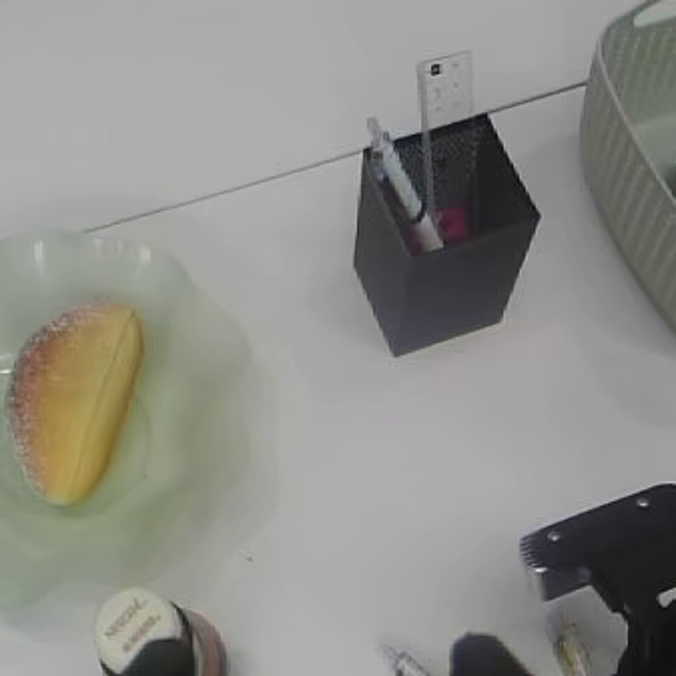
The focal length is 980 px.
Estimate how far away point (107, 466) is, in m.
0.546
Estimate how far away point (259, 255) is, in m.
0.625
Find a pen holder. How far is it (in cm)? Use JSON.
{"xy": [430, 295], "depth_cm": 53.7}
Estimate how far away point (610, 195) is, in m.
0.601
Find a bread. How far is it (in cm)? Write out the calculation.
Location: (77, 370)
Endpoints: (43, 497), (91, 306)
Apparent size = √((91 − 43)² + (497 − 306)²) = 197 px
Physical size ≈ 10.8 cm
Distance = focal length × physical size / apparent size = 980 × 10.8 / 197 = 53.7 cm
